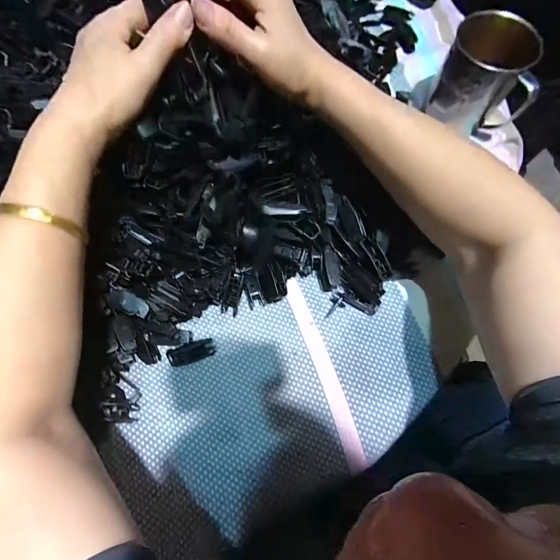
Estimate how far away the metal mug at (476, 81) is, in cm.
35.5
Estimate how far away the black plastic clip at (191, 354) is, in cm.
31.2
